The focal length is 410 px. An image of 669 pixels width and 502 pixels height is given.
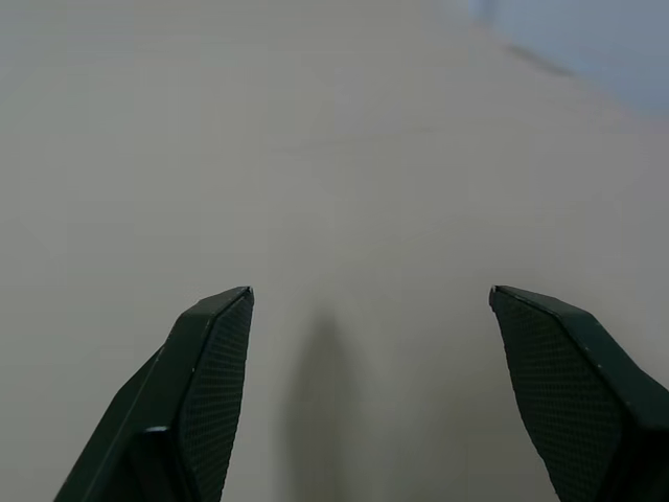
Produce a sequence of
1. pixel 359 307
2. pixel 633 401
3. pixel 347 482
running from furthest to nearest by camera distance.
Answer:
pixel 359 307 → pixel 347 482 → pixel 633 401

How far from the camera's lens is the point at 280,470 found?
0.338ft

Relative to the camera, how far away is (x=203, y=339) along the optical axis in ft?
0.23

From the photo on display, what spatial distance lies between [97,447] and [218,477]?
22mm

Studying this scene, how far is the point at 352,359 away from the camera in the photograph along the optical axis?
0.423 feet

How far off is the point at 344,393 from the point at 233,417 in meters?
0.05

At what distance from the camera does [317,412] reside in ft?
0.38

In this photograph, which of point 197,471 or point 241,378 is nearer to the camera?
point 197,471

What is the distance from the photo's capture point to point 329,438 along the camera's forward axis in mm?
112

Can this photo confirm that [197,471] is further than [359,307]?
No

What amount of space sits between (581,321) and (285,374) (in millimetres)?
81

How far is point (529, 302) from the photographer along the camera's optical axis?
0.276 ft

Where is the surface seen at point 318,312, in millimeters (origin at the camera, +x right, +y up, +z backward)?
(-3, -21, -142)

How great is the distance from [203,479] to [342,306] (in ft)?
0.28

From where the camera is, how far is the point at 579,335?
70mm

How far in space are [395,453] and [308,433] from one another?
0.02m

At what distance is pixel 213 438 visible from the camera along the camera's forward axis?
68 mm

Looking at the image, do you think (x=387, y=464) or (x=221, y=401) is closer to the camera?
(x=221, y=401)

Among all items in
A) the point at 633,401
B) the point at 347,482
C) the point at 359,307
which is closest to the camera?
the point at 633,401

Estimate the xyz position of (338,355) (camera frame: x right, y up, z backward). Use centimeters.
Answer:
(0.3, -3.3, -13.0)

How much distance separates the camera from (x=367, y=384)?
0.12m

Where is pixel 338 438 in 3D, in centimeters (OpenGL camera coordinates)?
(0.3, -5.1, -11.2)

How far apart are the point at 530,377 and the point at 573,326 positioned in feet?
0.05
